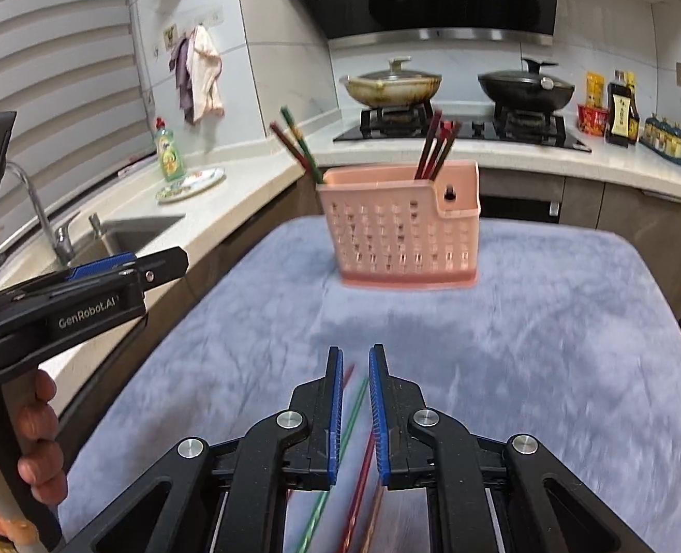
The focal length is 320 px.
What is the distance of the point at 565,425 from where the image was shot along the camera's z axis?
20.7 cm

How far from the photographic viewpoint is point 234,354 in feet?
1.198

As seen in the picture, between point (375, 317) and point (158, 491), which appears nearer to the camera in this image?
point (158, 491)

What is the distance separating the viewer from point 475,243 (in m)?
0.353

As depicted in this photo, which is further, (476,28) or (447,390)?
(476,28)

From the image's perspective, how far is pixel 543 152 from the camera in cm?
63.7

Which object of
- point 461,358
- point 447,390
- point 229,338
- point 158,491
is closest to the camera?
point 158,491

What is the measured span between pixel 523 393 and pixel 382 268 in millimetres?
226

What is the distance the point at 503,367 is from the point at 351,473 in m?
0.175

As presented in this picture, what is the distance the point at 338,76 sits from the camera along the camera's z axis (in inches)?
47.08

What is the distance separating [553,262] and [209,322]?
1.635 feet

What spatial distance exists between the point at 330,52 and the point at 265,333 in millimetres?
1272

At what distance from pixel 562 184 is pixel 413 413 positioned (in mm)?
814

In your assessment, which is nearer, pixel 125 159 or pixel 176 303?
pixel 176 303

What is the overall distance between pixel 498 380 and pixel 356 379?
139 mm

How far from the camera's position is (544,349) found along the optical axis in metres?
0.279

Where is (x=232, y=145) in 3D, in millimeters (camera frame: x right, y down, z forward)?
(-344, -411, 911)

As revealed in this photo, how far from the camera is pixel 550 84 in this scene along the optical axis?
0.473m

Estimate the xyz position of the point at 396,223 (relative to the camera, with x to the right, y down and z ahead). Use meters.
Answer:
(0.063, -0.060, 0.353)

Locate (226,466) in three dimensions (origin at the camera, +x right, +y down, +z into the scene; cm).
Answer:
(-3.0, 4.8, 6.8)

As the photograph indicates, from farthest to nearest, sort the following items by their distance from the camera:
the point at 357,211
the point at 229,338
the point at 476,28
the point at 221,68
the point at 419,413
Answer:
the point at 476,28 > the point at 221,68 > the point at 229,338 > the point at 357,211 > the point at 419,413

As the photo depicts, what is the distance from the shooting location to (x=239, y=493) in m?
0.053

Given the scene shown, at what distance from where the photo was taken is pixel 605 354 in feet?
0.807
